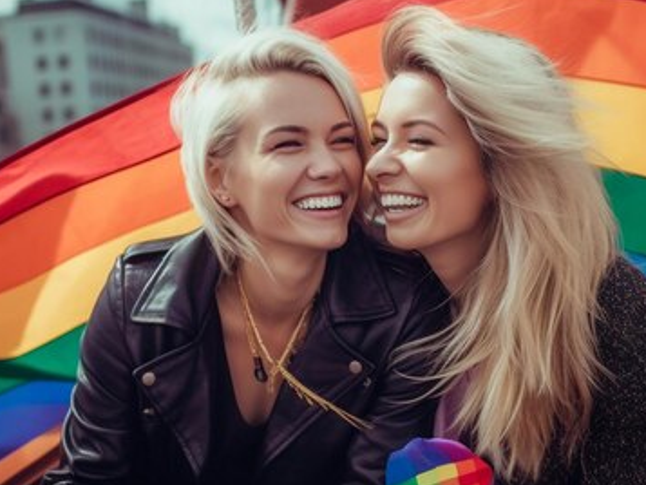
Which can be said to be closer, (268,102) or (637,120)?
(268,102)

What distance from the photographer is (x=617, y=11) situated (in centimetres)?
250

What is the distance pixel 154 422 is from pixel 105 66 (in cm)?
7433

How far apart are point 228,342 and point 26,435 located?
40.2 inches

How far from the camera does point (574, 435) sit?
1.53 meters

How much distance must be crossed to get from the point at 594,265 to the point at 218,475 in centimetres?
103

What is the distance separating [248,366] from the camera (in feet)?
6.34

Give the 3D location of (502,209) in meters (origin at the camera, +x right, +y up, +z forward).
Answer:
(0.39, 0.07, 1.67)

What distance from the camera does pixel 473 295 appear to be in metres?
1.75

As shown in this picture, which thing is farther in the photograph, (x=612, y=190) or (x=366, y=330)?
(x=612, y=190)

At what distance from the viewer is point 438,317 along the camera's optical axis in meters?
1.87

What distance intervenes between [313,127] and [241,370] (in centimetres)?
62

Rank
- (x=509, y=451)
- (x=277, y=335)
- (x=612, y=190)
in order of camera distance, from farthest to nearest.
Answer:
1. (x=612, y=190)
2. (x=277, y=335)
3. (x=509, y=451)

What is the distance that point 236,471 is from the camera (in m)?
1.93

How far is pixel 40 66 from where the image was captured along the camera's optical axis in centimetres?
7017

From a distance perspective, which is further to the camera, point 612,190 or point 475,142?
point 612,190

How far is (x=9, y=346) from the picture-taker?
2.61 metres

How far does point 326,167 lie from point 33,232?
133cm

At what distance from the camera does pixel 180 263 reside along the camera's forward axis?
1900 mm

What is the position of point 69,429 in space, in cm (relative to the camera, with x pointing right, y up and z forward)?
(-60, -45, 192)

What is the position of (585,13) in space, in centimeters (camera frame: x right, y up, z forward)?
(87, 76, 249)

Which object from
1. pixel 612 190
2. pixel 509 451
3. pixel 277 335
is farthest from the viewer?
pixel 612 190

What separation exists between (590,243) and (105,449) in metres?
1.20
